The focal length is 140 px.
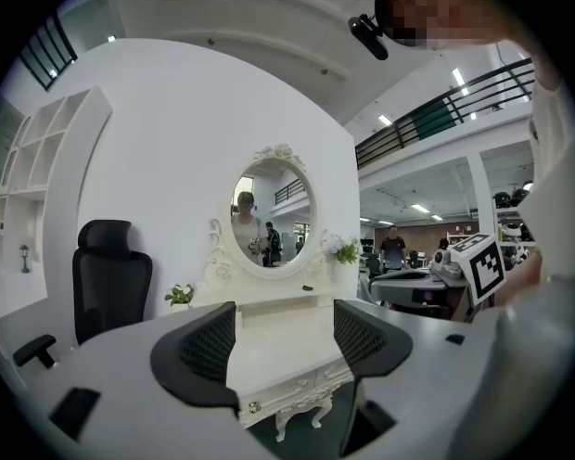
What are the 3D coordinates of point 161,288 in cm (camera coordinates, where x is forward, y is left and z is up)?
(51.6, 61.5, -28.9)

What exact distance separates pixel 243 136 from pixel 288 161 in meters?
0.291

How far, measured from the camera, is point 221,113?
2.085 feet

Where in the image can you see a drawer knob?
(255, 408)

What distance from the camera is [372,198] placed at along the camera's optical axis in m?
3.729

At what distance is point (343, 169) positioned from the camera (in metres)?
0.973

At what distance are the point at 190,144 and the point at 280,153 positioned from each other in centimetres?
49.2

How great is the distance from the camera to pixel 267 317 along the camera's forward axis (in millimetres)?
539

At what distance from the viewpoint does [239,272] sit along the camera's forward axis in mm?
605

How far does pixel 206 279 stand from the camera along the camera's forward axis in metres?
0.533

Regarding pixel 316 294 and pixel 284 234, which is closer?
pixel 316 294

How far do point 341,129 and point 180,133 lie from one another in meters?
1.219

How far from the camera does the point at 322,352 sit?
342 millimetres

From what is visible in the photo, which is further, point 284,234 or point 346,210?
point 346,210

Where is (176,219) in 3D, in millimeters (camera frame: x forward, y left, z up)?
(575, 539, 53)

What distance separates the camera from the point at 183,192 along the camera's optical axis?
0.585 m

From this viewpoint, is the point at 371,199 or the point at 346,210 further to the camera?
the point at 371,199

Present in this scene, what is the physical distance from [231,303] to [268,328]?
50.2 cm
